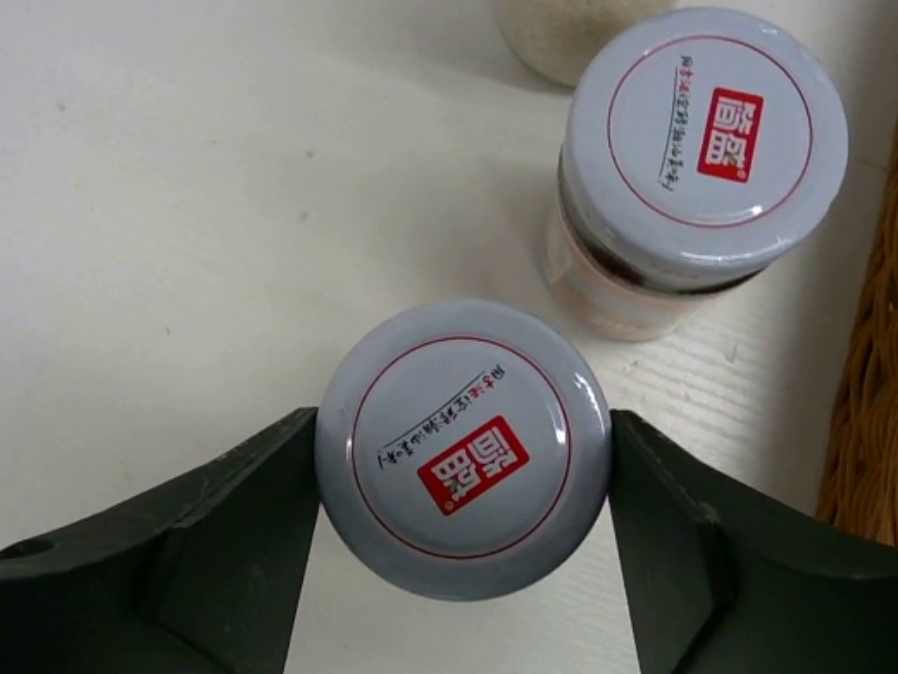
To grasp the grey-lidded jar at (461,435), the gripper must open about 59mm.
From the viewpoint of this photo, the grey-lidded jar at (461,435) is 132mm away.
